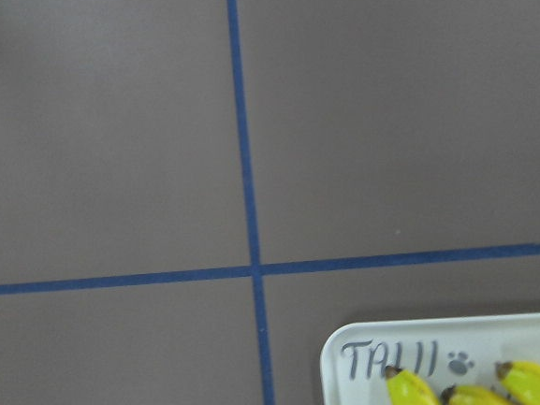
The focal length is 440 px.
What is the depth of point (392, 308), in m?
0.367
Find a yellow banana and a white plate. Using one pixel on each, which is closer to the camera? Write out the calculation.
Yellow banana: pixel (532, 383), depth ≈ 31.5 cm
White plate: pixel (451, 351), depth ≈ 35.3 cm
Depths: 31.5 < 35.3
Answer: yellow banana
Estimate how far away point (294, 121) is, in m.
0.406
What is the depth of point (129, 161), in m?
0.432
